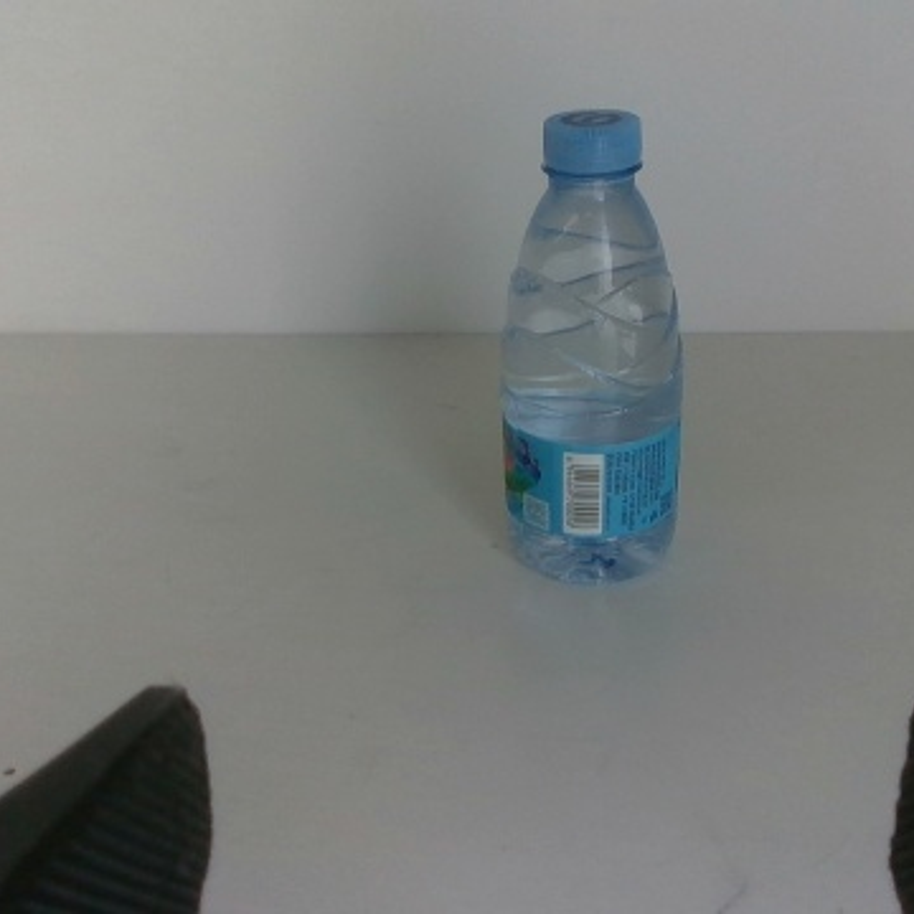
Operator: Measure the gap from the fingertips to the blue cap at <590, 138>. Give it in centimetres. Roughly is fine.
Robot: Distance from the claw tips to the blue cap at <590, 138> is estimated at 26cm.
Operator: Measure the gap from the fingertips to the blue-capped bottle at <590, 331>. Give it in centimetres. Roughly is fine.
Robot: Distance from the claw tips to the blue-capped bottle at <590, 331> is estimated at 26cm.
